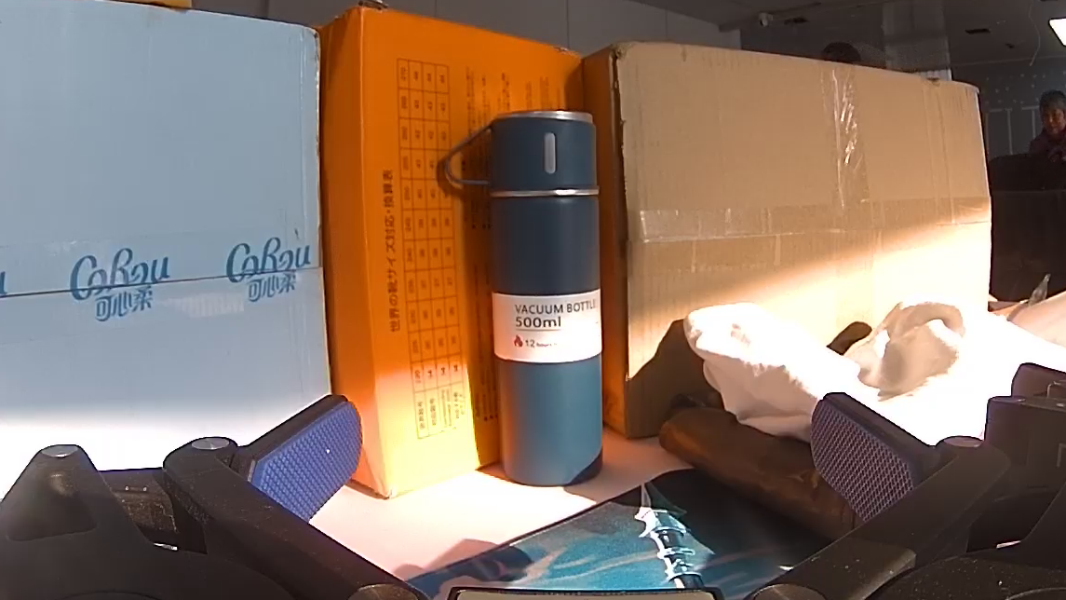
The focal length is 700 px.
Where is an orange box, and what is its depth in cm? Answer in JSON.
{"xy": [411, 242], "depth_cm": 40.1}
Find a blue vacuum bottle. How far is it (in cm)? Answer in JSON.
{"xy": [547, 298], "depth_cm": 40.2}
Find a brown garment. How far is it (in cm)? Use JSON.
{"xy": [750, 452], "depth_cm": 35.7}
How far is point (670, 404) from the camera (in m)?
0.488
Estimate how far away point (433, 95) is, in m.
0.416
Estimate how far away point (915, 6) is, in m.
5.433
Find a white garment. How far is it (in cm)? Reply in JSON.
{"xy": [783, 354], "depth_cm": 40.0}
